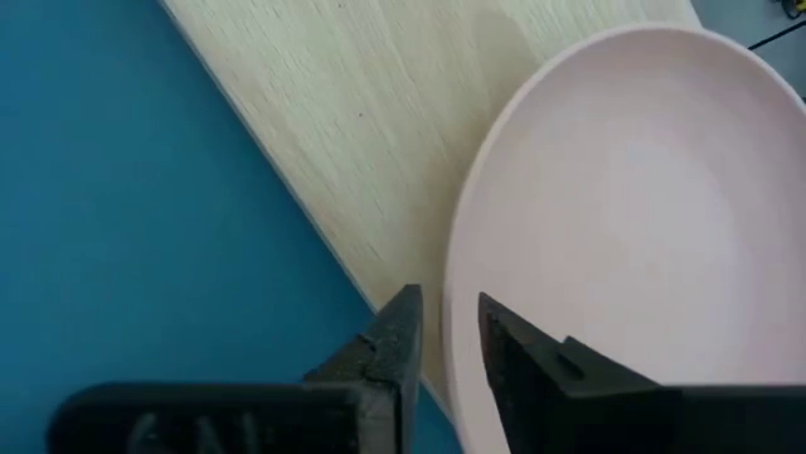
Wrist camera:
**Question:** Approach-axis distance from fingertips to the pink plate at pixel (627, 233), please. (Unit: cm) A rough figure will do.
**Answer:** 6cm in the pointing direction.

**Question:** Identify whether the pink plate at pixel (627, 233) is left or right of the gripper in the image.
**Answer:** Easy: right.

